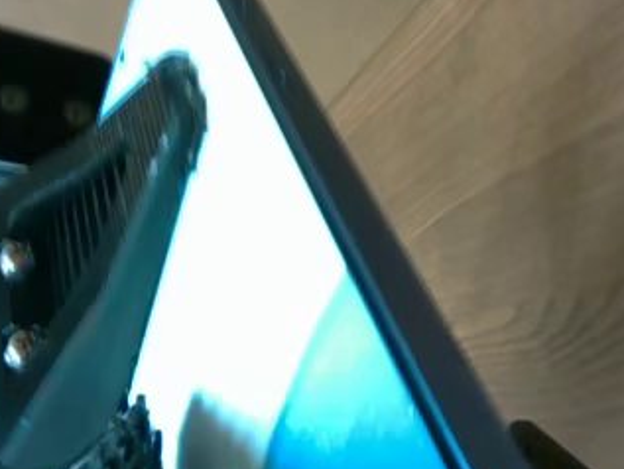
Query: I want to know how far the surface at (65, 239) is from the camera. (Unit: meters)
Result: 0.128
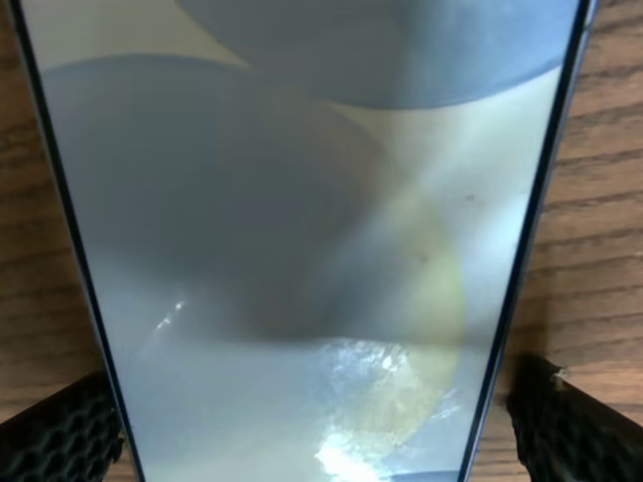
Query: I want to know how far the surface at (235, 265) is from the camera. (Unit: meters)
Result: 0.072
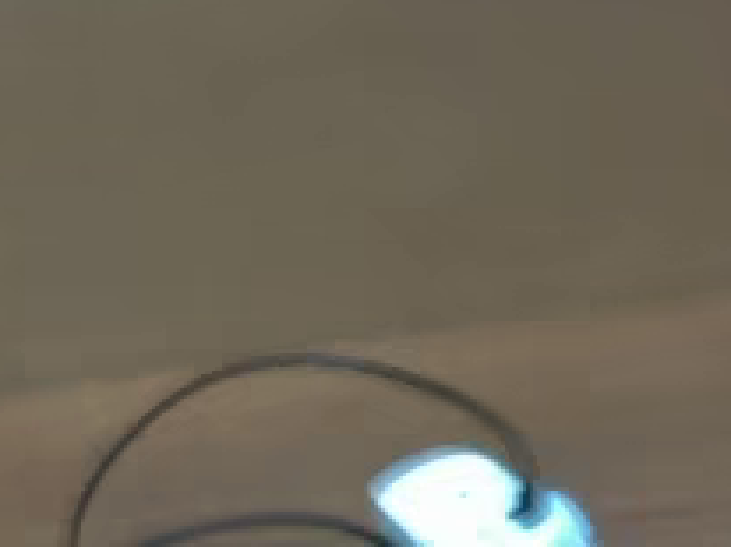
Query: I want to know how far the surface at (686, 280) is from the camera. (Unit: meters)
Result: 0.748
